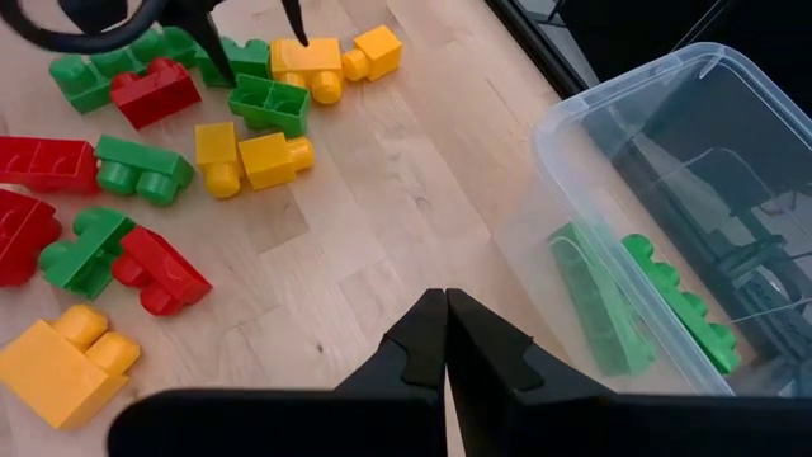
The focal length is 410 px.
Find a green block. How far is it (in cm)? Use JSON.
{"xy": [145, 170], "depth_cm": 32.1}
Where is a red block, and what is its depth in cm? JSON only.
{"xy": [150, 267], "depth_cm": 29.1}
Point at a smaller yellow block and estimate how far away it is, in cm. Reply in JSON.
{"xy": [274, 156], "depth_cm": 33.6}
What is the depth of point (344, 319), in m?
0.325
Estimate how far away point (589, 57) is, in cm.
156.8
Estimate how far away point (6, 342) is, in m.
0.288
